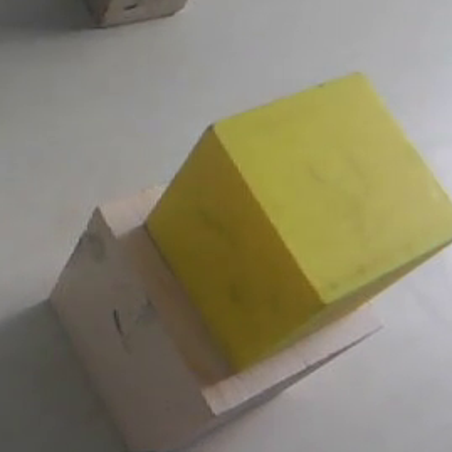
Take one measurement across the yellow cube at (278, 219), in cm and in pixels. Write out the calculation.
Real span ≈ 8.3 cm
Edges: (180, 281), (407, 140)
Span in pixels = √((407 - 180)² + (281 - 140)²) = 267 px
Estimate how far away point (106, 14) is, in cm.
40.8
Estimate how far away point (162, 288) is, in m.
0.27
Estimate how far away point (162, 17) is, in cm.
43.2
